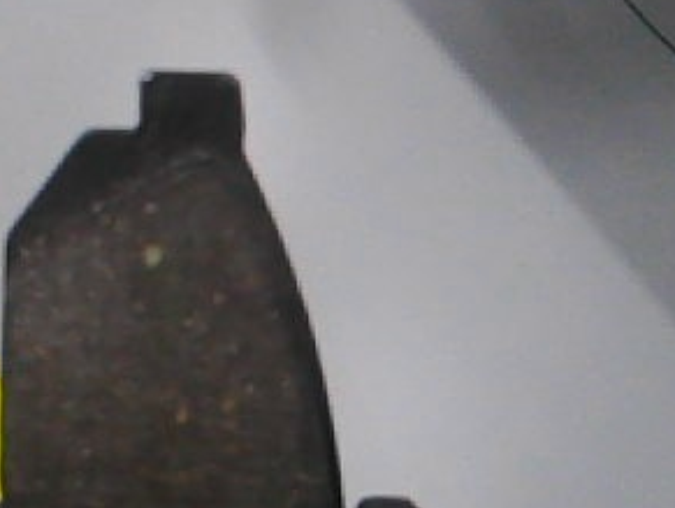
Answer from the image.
### Can you tell if the surface at column 386, row 305 is more than 0.9 m away from the camera?
Yes

### Can you tell if the surface at column 117, row 502 is more than 0.06 m away from the camera?
Yes

### Can you tell if the surface at column 196, row 307 is more than 0.2 m away from the camera?
No

### Can you tell if the surface at column 455, row 272 is more than 1 m away from the camera?
Yes

### Can you tell if the surface at column 643, row 128 is more than 4 m away from the camera?
No

### Can you tell if the surface at column 585, row 448 is more than 3 m away from the camera?
No

### If I'm looking through this camera, how far away is the surface at column 404, row 367? [m] Use a full sentence.
Seen from the camera, the surface at column 404, row 367 lies at a depth of 1.58 m.

